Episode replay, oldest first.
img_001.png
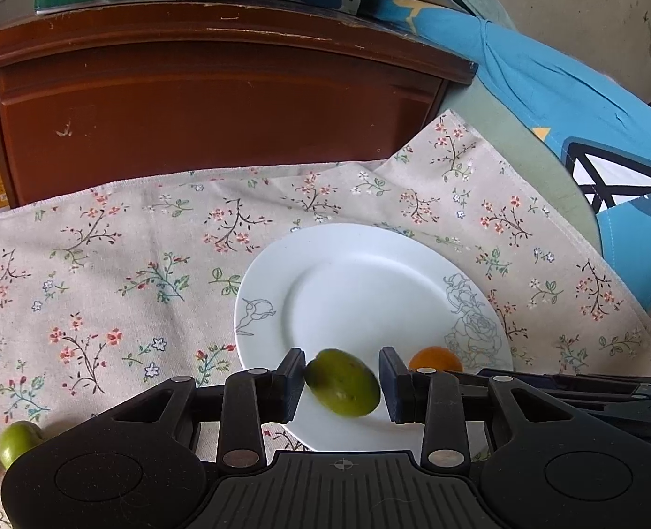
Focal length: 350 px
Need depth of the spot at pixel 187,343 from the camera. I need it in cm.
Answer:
~20.0 centimeters.
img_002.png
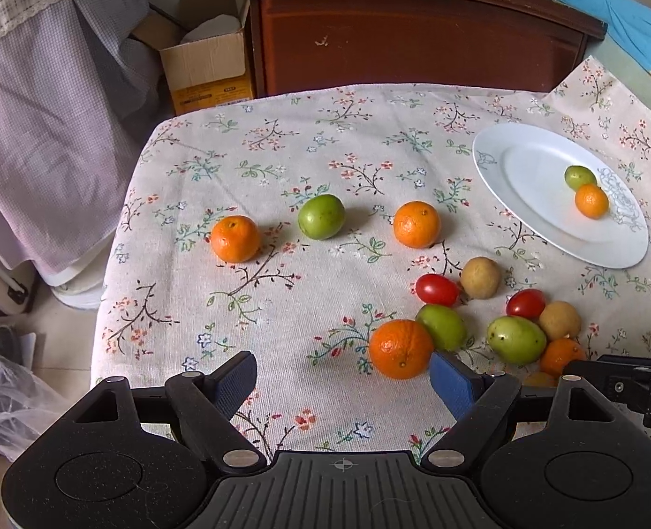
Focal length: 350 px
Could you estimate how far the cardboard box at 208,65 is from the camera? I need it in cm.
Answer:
~42.9 centimeters.
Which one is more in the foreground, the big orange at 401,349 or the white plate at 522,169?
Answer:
The big orange.
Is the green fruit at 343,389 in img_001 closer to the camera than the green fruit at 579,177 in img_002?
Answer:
Yes.
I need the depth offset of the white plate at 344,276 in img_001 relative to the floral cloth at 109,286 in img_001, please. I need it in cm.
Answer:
~5.8 centimeters.
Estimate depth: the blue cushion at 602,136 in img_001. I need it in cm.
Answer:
~21.8 centimeters.
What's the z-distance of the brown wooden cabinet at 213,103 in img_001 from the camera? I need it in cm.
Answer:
~25.9 centimeters.
